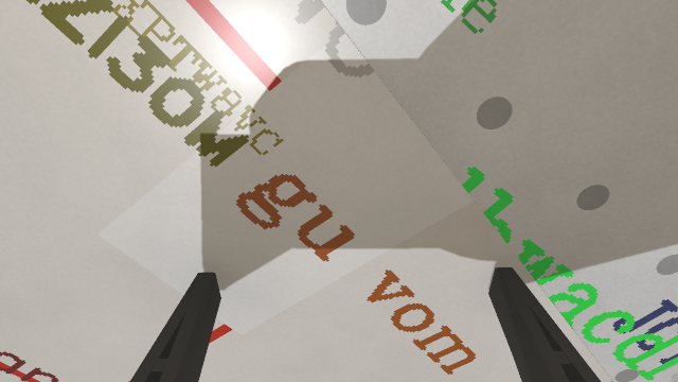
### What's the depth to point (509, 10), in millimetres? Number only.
77

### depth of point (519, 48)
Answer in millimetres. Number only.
81

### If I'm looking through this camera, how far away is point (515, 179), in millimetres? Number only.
96

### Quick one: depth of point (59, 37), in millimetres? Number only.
79

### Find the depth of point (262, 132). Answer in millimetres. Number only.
90

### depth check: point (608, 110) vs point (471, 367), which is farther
point (471, 367)

